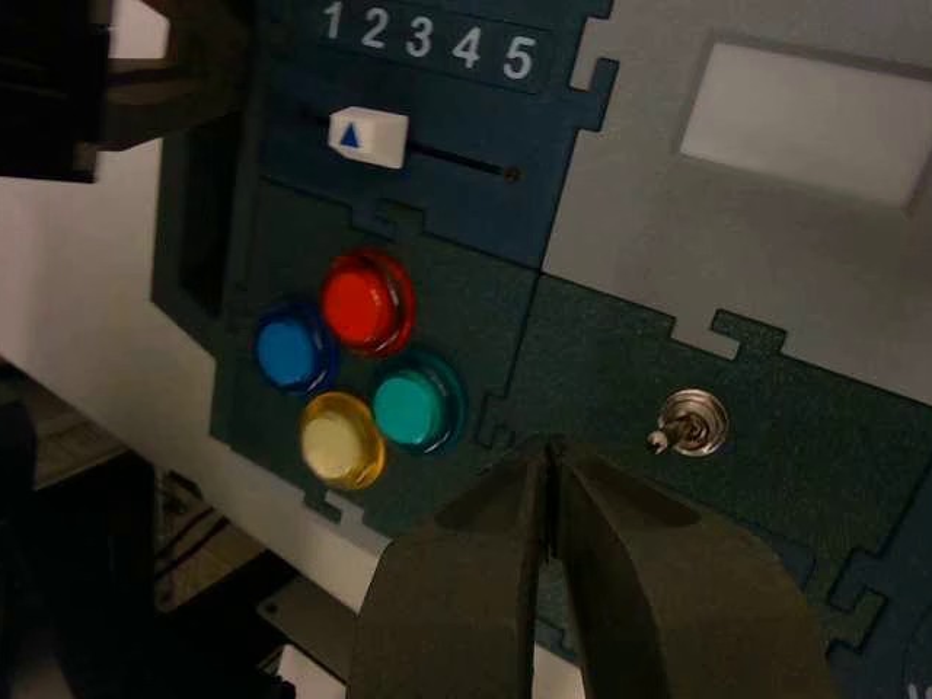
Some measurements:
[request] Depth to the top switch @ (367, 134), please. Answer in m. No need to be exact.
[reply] It's about 0.16 meters away.
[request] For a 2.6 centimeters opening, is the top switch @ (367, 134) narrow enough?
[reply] yes
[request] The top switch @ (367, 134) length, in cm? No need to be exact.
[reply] My estimate is 2 centimeters.
